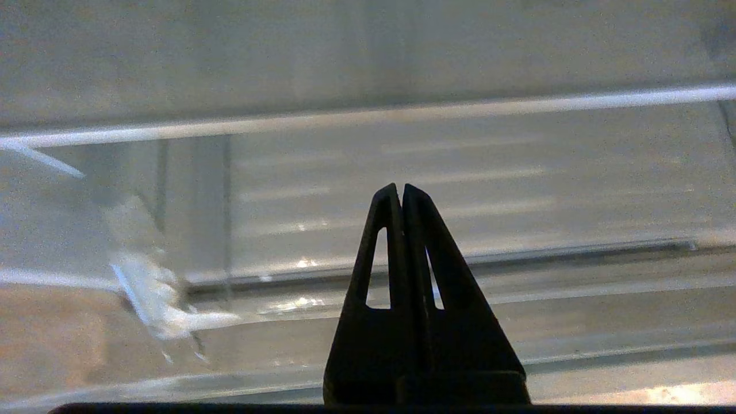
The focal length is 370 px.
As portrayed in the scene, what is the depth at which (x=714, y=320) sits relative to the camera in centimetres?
28.4

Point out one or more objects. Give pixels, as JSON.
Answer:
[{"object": "fridge drawer", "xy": [472, 195]}]

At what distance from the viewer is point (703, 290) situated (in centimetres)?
28.4

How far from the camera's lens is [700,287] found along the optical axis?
0.285m
